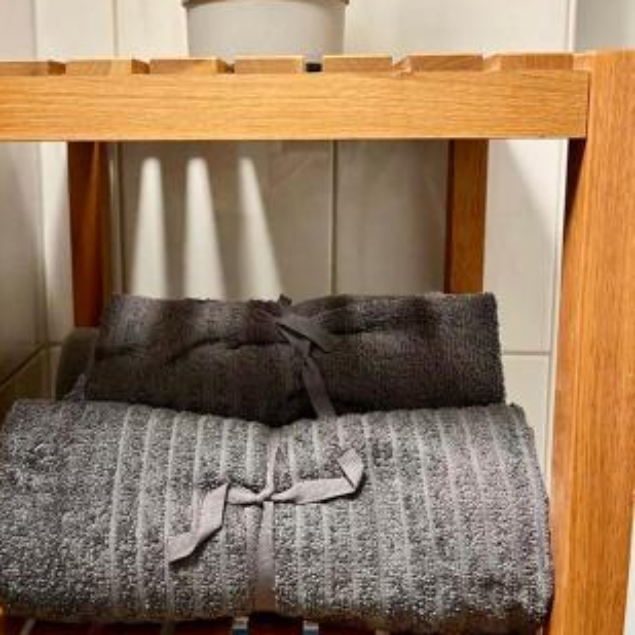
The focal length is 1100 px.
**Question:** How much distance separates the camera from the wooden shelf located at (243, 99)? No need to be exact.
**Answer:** 0.54 metres.

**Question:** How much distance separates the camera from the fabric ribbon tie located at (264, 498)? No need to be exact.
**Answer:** 0.59 metres.

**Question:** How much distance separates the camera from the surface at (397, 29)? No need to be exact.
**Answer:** 0.84 metres.

